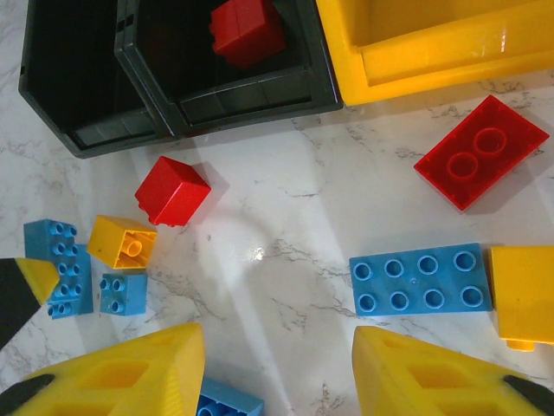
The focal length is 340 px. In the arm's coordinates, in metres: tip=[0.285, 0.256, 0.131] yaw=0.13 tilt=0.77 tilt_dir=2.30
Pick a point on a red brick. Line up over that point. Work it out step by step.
Red brick: pixel (248, 29)
Where the gripper would land: (367, 310)
Gap right in the picture ≈ -0.064 m
Gap up in the picture ≈ 0.173 m
Picture right, in the arm's axes = (cos(yaw), sin(yaw)) = (cos(0.13), sin(0.13)) = (0.992, 0.130)
Picture up, in the arm's axes = (-sin(yaw), cos(yaw)) = (-0.130, 0.992)
Move = gap right × picture right + gap up × picture up = -0.064 × (0.992, 0.130) + 0.173 × (-0.130, 0.992) = (-0.086, 0.163) m
New position = tip + move = (0.285, 0.256) + (-0.086, 0.163) = (0.199, 0.419) m
Length of the move = √((-0.086)² + 0.163²) = 0.184 m
Lined up to begin with (within 0.02 m)? 0.184 ≥ 0.02, so no
